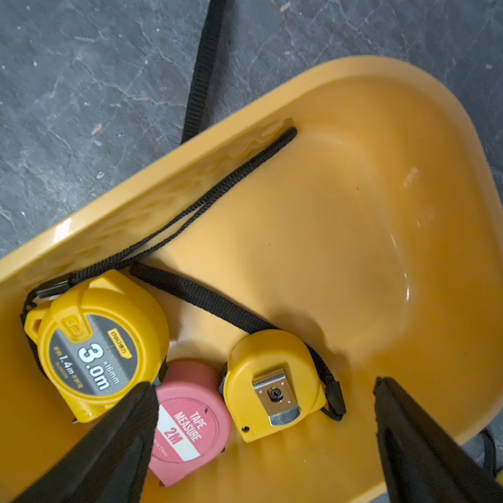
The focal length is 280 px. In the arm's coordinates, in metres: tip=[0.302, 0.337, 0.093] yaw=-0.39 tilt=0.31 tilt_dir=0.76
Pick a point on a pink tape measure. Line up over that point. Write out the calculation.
Pink tape measure: at (195, 423)
Where the gripper would land: (248, 310)
Offset right in the image ≈ -0.032 m
Offset up in the image ≈ -0.056 m
Image right, in the arm's axes = (cos(yaw), sin(yaw)) = (cos(-0.39), sin(-0.39)) = (0.925, -0.380)
Image up, in the arm's axes = (-sin(yaw), cos(yaw)) = (0.380, 0.925)
Move = offset right × image right + offset up × image up = -0.032 × (0.925, -0.380) + (-0.056) × (0.380, 0.925) = (-0.051, -0.040) m
Goal = tip + move = (0.302, 0.337) + (-0.051, -0.040) = (0.251, 0.297) m
Distance to move = √((-0.051)² + (-0.040)²) = 0.065 m
Lined up before the move (within 0.02 m)? 0.065 ≥ 0.02, so no
